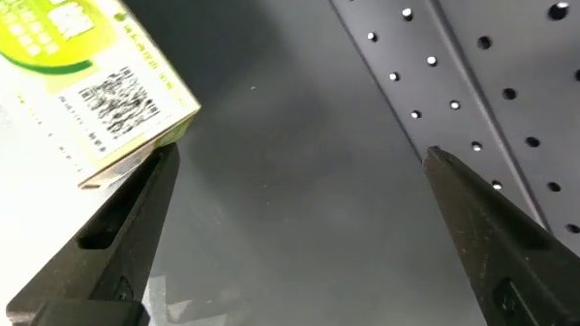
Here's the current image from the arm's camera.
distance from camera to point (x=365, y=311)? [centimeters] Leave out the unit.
18.8
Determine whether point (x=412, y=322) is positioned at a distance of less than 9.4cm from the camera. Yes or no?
No.
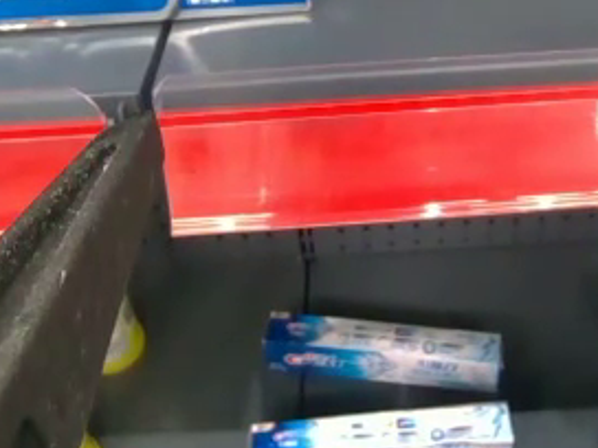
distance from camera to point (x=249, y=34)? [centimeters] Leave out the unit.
25.2
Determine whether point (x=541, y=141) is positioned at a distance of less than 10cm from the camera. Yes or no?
No.
